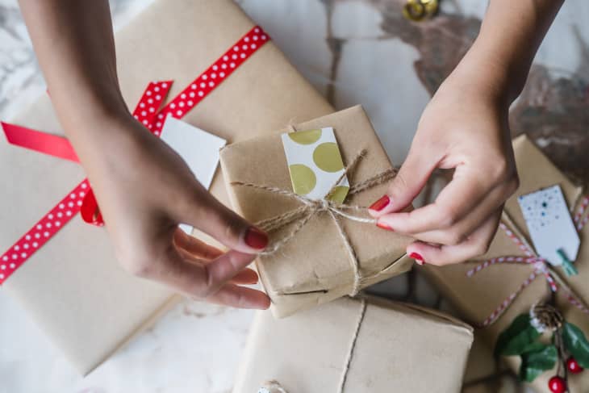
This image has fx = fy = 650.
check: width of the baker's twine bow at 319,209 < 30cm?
yes
